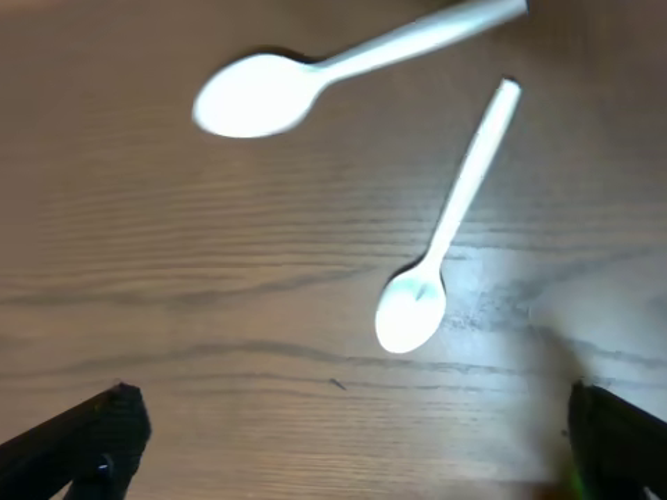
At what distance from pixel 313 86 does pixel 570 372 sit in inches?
8.69

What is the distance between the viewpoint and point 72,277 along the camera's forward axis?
345 millimetres

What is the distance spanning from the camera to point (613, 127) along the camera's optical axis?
211 mm

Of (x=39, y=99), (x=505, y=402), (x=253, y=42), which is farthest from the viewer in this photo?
(x=39, y=99)

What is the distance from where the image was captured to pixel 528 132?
22.2 centimetres

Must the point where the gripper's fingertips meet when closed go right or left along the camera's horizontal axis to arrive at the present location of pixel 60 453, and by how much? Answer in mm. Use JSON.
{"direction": "left", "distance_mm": 46}

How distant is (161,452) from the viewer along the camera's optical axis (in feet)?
1.27

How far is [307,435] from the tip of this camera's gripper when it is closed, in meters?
0.26

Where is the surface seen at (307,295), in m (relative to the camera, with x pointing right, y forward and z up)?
(-0.016, 0.292, -0.029)

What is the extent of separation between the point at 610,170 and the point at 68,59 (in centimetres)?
31.7

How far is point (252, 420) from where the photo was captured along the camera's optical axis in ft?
1.13

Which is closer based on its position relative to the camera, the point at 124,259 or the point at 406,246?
the point at 406,246

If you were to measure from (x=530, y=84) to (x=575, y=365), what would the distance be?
0.530 feet

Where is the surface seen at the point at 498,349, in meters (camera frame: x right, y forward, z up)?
(0.099, 0.267, -0.060)

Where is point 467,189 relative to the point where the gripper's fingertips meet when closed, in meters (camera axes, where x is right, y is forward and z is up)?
(0.069, 0.145, 0.066)

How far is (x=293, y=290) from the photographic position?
0.965ft

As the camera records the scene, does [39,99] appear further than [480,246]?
Yes

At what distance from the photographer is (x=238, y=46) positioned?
250 millimetres

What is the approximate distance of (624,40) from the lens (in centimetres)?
19.8

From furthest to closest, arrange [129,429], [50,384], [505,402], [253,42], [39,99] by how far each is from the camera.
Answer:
1. [50,384]
2. [39,99]
3. [505,402]
4. [253,42]
5. [129,429]

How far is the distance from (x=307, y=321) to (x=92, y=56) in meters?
0.21

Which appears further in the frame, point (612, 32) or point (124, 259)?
point (124, 259)

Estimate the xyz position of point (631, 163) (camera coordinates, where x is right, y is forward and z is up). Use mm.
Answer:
(146, 214, 43)

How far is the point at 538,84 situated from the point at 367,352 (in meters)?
0.18

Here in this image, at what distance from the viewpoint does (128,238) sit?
12.48 inches

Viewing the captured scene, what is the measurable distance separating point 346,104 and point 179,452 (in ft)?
1.03

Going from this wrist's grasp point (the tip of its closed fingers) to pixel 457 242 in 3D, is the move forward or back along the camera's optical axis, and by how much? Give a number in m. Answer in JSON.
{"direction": "forward", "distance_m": 0.157}
